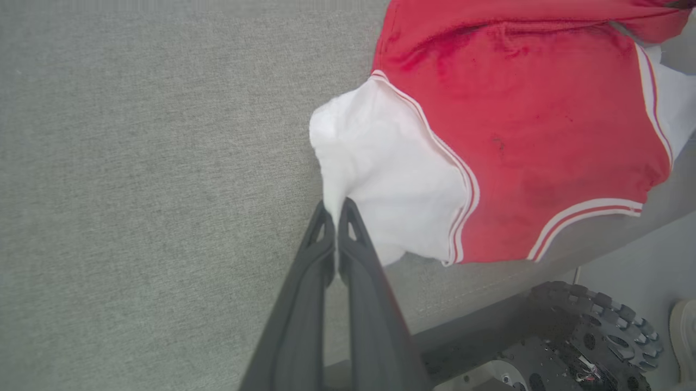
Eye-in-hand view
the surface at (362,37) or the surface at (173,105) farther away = the surface at (362,37)
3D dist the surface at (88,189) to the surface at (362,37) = 231 mm
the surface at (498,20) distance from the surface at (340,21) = 141 mm
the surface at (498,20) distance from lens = 232 mm
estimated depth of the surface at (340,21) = 230 mm
